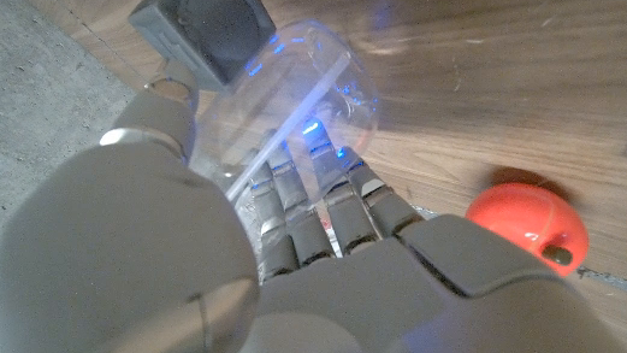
Operator: Pixel <248, 4> is how far from the camera?
Robot: about 17.3 centimetres
Operator: The orange-red ball at pixel <528, 222> is how far from the camera?
Robot: about 14.4 centimetres
Operator: Pixel <592, 83> is how far from the camera?
Robot: about 10.7 centimetres
Operator: Pixel <591, 204> is how far from the camera?
Robot: about 15.3 centimetres
Operator: Pixel <532, 6> is how far from the camera?
Robot: about 9.9 centimetres
Operator: Pixel <527, 98> is how far from the camera?
Robot: about 12.6 centimetres
